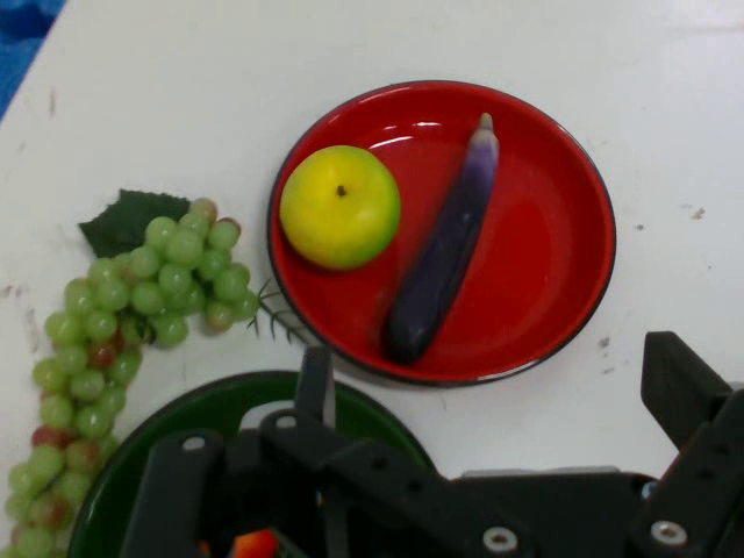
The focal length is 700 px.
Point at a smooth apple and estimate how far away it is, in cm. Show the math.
Position in the image: (341, 206)
Endpoints: (297, 251), (383, 165)
Size in pixels = sqrt((383 - 297)^2 + (251 - 165)^2) = 122 px
True size ≈ 8.3 cm
Depth = focal length * true size / size in pixels = 700 * 8.3 / 122 = 47.6 cm
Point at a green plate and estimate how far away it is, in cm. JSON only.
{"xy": [233, 407], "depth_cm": 45.2}
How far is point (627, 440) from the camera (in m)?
0.465
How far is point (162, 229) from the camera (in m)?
0.450
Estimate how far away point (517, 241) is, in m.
0.520
